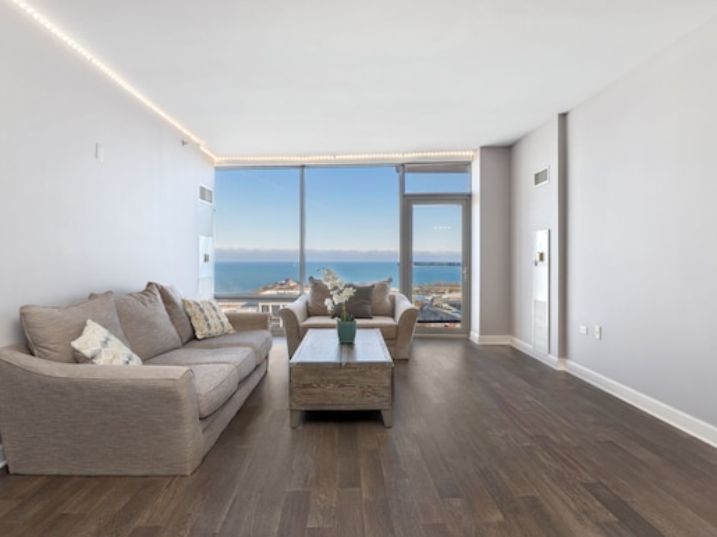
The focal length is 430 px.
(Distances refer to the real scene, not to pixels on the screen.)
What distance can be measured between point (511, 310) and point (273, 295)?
3.60 m

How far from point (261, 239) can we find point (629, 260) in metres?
5.48

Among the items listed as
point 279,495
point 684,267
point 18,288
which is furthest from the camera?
point 684,267

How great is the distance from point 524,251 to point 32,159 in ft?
16.8

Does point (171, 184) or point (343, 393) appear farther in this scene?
point (171, 184)

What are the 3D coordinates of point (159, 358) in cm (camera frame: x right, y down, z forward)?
(-152, 69, 323)

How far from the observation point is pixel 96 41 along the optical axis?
2.97m

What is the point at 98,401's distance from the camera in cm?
224

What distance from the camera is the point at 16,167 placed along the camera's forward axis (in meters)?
2.52

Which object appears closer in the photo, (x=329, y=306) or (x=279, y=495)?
(x=279, y=495)

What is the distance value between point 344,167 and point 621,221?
394 cm

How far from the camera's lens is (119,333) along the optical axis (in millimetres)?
2962

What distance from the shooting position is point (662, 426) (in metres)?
3.09

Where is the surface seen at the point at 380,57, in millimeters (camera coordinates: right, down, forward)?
(170, -1632, 3271)

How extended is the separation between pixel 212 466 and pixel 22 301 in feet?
5.08

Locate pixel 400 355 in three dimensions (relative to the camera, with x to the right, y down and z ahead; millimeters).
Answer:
(496, 1039, 5120)

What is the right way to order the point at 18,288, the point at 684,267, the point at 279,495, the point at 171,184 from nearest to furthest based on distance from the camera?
1. the point at 279,495
2. the point at 18,288
3. the point at 684,267
4. the point at 171,184

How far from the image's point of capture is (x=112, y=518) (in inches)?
76.0

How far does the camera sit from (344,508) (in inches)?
79.5

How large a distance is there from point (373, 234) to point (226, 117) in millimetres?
3252

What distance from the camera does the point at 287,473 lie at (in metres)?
2.36

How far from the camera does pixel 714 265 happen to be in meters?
2.81
